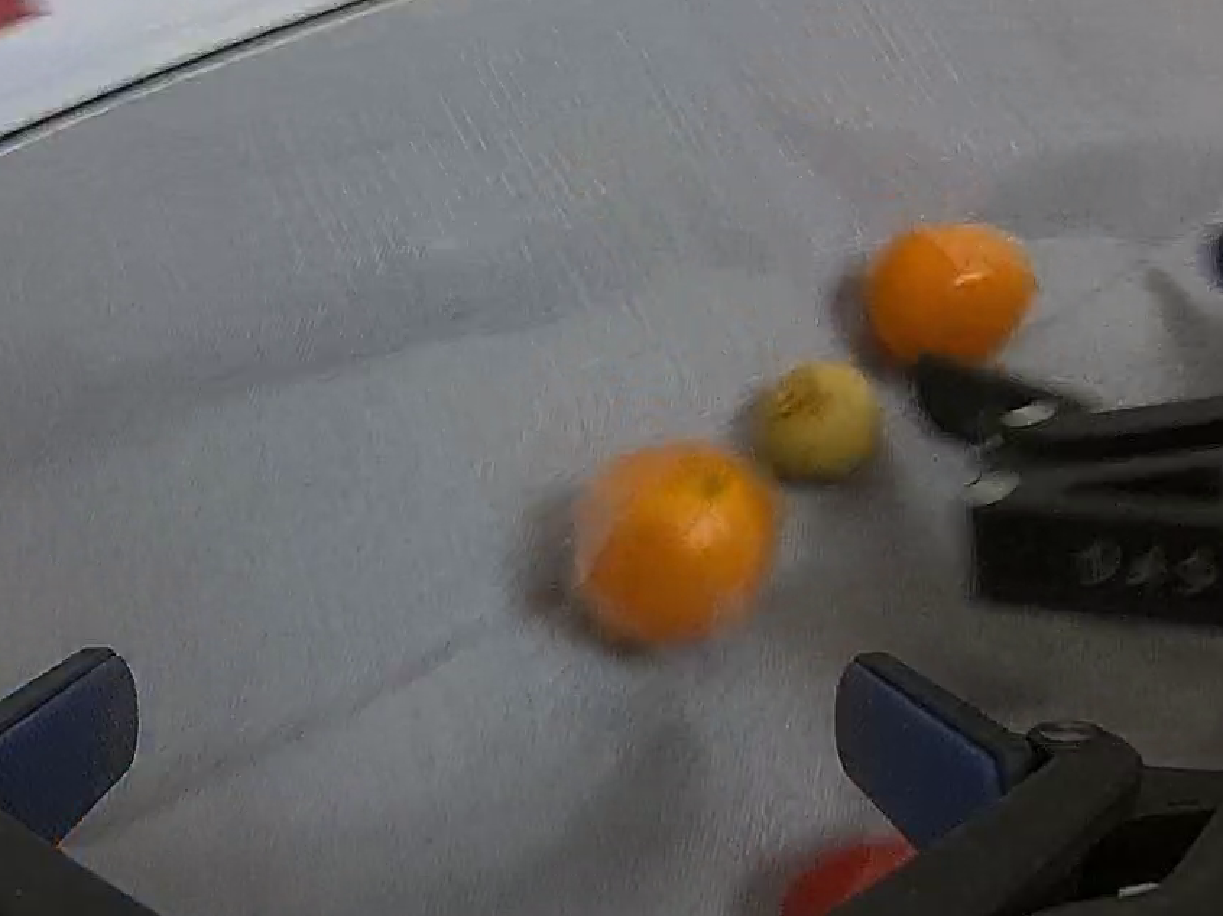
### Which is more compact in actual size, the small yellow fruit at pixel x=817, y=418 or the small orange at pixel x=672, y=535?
the small yellow fruit

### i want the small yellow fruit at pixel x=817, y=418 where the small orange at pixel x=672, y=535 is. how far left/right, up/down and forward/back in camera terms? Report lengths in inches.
left by 1.5 in, down by 0.8 in, back by 1.5 in

